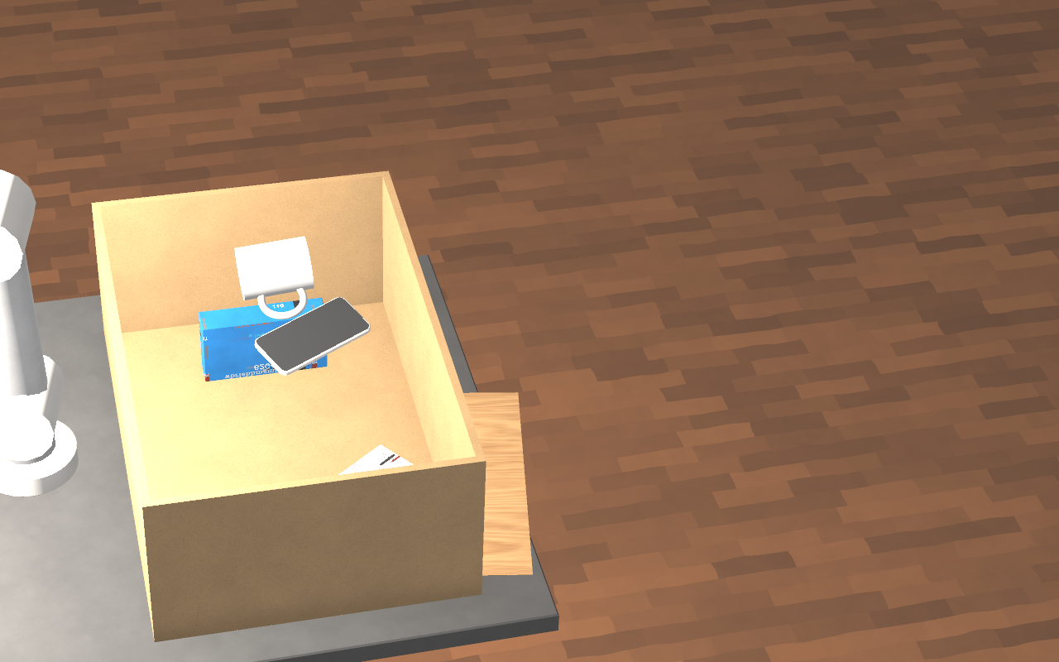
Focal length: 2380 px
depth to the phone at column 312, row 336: 3.1 m
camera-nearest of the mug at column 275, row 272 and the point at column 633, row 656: the mug at column 275, row 272
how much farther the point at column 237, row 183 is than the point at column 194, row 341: 1.4 m
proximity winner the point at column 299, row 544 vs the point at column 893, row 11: the point at column 299, row 544
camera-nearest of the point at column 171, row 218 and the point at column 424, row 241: the point at column 171, row 218
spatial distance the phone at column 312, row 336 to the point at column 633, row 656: 0.9 m
